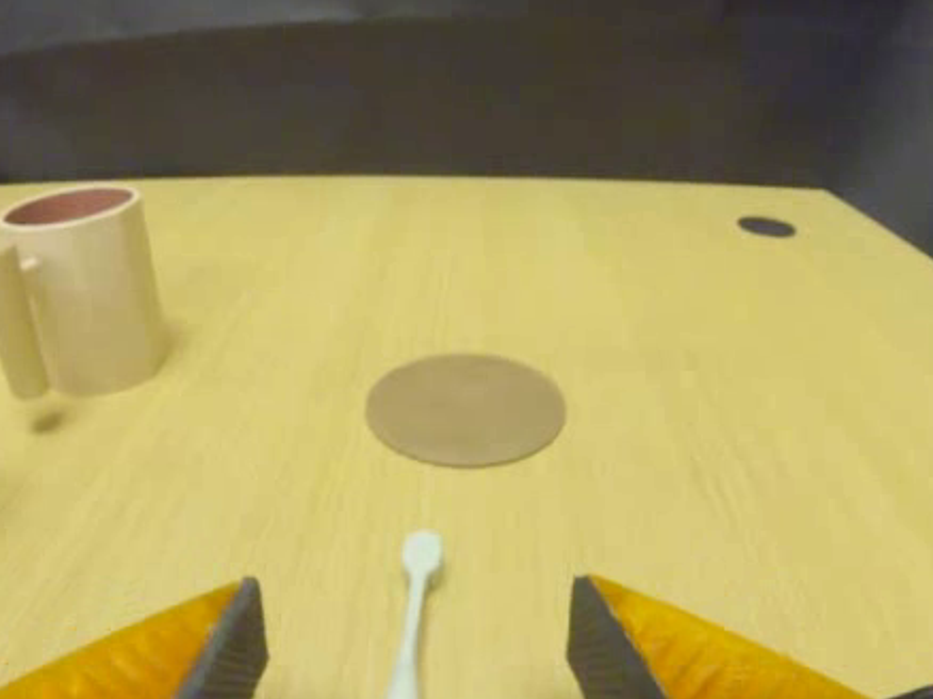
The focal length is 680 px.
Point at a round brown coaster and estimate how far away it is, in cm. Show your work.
Pixel: (469, 408)
Opposite edges: (367, 410), (563, 410)
Apparent size = 563 − 367 = 196 px
Actual size ≈ 9.2 cm
Depth = focal length × actual size / apparent size = 680 × 9.2 / 196 = 31.9 cm
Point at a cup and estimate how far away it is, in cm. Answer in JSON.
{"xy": [62, 265], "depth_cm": 29.2}
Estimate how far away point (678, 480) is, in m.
0.260
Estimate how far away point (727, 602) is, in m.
0.195
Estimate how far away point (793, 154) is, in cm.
62.1
